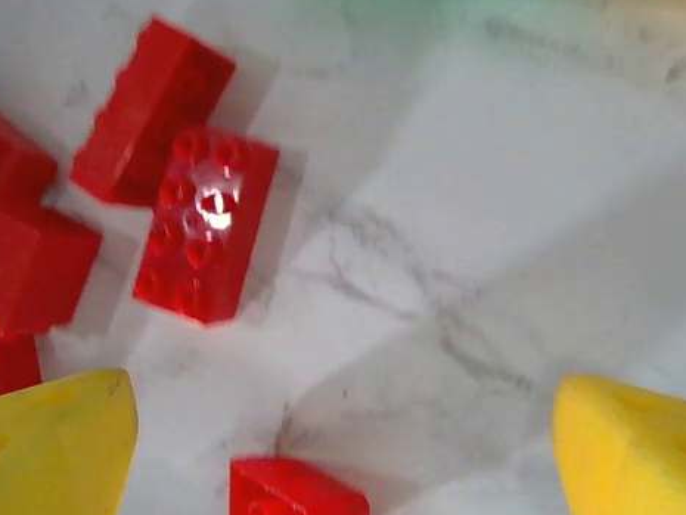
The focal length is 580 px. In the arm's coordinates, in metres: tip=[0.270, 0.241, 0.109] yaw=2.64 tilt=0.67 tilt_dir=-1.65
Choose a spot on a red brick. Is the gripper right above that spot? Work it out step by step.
Red brick: at (295, 500)
Going straight down, the gripper lands at: (440, 342)
Gap right in the image ≈ -0.036 m
Gap up in the image ≈ -0.040 m
Image right, in the arm's axes = (cos(yaw), sin(yaw)) = (cos(2.64), sin(2.64)) = (-0.877, 0.481)
Image up, in the arm's axes = (-sin(yaw), cos(yaw)) = (-0.481, -0.877)
Move = gap right · image right + gap up · image up = -0.036 · (-0.877, 0.481) + (-0.040) · (-0.481, -0.877) = (0.051, 0.018) m
Goal = tip + move = (0.270, 0.241) + (0.051, 0.018) = (0.321, 0.259) m
Distance to move = √(0.051² + 0.018²) = 0.054 m
Lined up (within 0.02 m)? 0.054 ≥ 0.02, so no
